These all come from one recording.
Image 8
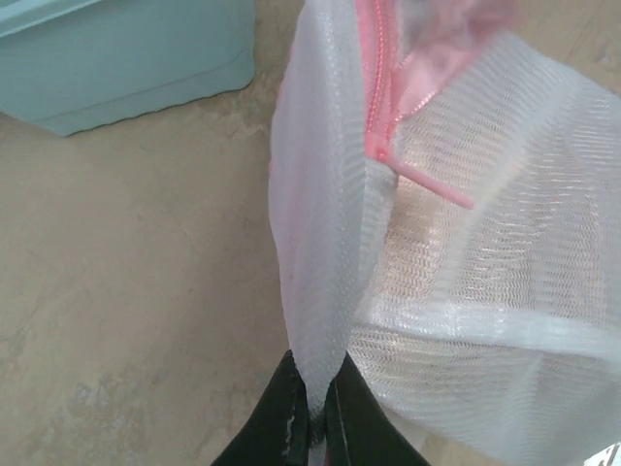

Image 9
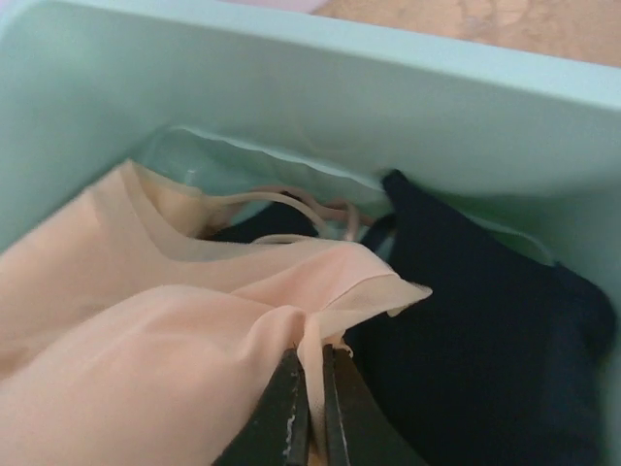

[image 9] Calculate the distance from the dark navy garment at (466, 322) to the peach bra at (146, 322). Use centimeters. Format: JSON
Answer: {"answer_cm": 13.7}
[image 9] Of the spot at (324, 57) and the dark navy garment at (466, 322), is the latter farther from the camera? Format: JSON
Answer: {"answer": true}
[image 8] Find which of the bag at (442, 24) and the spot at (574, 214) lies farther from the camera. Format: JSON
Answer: {"answer": "bag at (442, 24)"}
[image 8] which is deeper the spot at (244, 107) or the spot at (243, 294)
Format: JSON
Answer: {"answer": "spot at (244, 107)"}
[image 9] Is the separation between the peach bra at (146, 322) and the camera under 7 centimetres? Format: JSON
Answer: {"answer": false}
